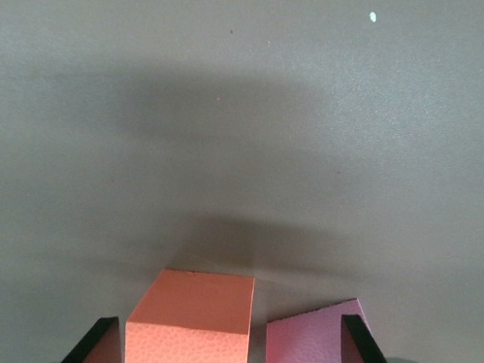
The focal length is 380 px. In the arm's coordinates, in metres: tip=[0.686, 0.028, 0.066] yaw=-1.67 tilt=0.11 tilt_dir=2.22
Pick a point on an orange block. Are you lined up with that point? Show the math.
Orange block: at (190, 346)
Spot straight below the gripper: (245, 264)
Gap right in the image ≈ -0.020 m
Gap up in the image ≈ -0.017 m
Image right, in the arm's axes = (cos(yaw), sin(yaw)) = (cos(-1.67), sin(-1.67)) = (-0.099, -0.995)
Image up, in the arm's axes = (-sin(yaw), cos(yaw)) = (0.995, -0.099)
Move = gap right * image right + gap up * image up = -0.020 * (-0.099, -0.995) + (-0.017) * (0.995, -0.099) = (-0.015, 0.022) m
New position = tip + move = (0.686, 0.028) + (-0.015, 0.022) = (0.671, 0.050) m
Distance to move = sqrt((-0.015)^2 + 0.022^2) = 0.027 m
Lined up (within 0.02 m)? 0.027 >= 0.02, so no
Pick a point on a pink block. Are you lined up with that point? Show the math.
Pink block: at (311, 359)
Spot straight below the gripper: (245, 264)
Gap right in the image ≈ 0.039 m
Gap up in the image ≈ -0.036 m
Image right, in the arm's axes = (cos(yaw), sin(yaw)) = (cos(-1.67), sin(-1.67)) = (-0.099, -0.995)
Image up, in the arm's axes = (-sin(yaw), cos(yaw)) = (0.995, -0.099)
Move = gap right * image right + gap up * image up = 0.039 * (-0.099, -0.995) + (-0.036) * (0.995, -0.099) = (-0.040, -0.035) m
New position = tip + move = (0.686, 0.028) + (-0.040, -0.035) = (0.646, -0.007) m
Distance to move = sqrt((-0.040)^2 + (-0.035)^2) = 0.053 m
Lined up (within 0.02 m)? 0.053 >= 0.02, so no
